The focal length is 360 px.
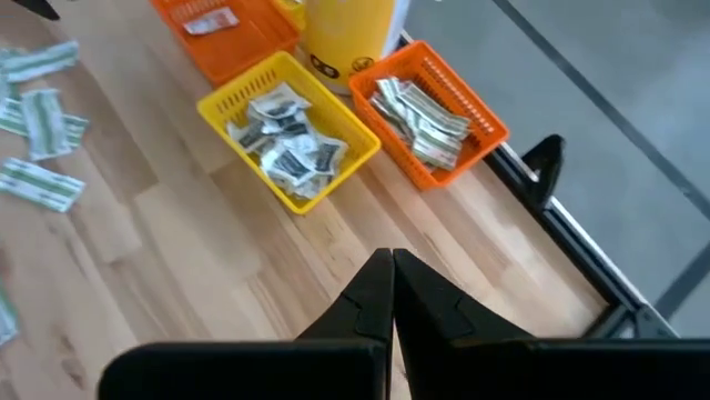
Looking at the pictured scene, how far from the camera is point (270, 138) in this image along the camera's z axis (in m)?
0.38

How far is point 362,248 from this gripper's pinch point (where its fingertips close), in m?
0.28

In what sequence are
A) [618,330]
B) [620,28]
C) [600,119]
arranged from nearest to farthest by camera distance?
[618,330] → [600,119] → [620,28]

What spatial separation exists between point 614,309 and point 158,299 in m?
0.47

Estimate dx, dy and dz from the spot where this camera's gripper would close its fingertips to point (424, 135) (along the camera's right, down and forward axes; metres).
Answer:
(0.055, -0.085, 0.263)

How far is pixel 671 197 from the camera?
5.005ft

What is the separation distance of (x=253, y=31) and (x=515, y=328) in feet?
1.58

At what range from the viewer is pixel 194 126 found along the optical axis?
0.40 m

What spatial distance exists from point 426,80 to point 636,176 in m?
1.56

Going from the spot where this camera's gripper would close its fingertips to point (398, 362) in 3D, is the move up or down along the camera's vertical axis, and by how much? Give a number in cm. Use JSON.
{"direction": "down", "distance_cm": 14.1}

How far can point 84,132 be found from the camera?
37.9cm

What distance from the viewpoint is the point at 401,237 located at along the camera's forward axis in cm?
39.2

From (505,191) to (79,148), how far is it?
0.47 m

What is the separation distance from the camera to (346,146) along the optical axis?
1.310 feet

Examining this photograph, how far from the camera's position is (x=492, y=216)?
1.365 feet

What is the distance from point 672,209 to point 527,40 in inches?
38.30

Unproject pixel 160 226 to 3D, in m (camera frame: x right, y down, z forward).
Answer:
(-0.202, 0.027, 0.359)

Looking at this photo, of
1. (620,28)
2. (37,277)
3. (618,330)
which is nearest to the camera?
(37,277)

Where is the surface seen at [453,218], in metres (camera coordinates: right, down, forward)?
(0.104, 0.021, 0.408)

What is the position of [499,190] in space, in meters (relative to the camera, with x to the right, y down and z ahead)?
(0.165, -0.011, 0.428)

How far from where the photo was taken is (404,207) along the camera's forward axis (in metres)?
0.40

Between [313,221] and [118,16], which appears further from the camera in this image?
[118,16]

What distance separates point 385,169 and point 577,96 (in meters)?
1.60

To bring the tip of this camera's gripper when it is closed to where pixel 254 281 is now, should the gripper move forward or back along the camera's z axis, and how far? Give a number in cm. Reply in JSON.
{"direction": "forward", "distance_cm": 24.6}

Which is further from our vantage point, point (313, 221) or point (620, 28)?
point (620, 28)

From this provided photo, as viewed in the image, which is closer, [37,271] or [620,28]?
[37,271]

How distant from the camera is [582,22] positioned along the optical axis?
1.79 metres
